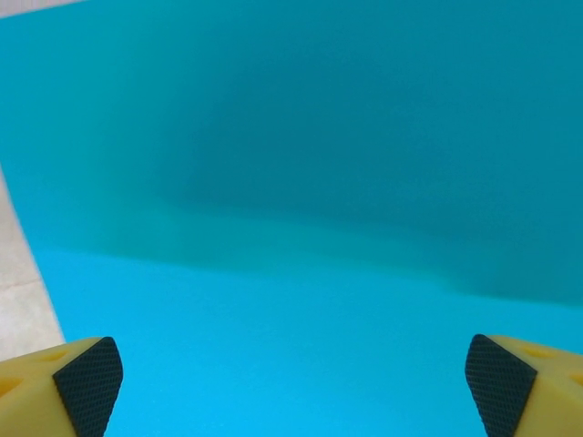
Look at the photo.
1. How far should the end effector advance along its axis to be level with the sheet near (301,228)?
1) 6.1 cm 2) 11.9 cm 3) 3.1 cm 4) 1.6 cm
3) 3.1 cm
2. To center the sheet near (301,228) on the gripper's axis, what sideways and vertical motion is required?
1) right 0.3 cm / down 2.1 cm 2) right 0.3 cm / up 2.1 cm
2) right 0.3 cm / up 2.1 cm
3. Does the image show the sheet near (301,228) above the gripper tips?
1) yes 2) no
1) yes
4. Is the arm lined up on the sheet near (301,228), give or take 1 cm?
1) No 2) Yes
1) No
